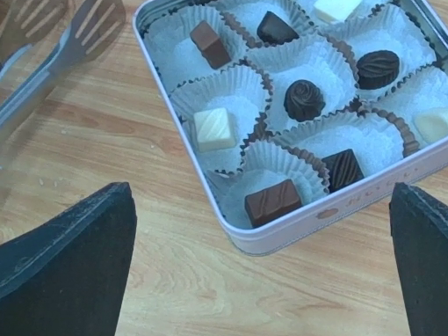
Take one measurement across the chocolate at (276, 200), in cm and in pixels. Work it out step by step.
Real size ≈ 3.4 cm
Edge pixels: (248, 213), (297, 191)
Size in pixels = sqrt((297 - 248)^2 + (213 - 191)^2) = 54 px
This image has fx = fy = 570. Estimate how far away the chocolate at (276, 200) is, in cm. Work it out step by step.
Distance = focal length * real size / size in pixels = 570 * 3.4 / 54 = 35.9 cm
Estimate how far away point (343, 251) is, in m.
0.37
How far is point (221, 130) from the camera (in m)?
0.38
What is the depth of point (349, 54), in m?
0.39
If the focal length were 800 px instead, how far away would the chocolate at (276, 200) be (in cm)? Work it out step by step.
Distance = focal length * real size / size in pixels = 800 * 3.4 / 54 = 50.4 cm
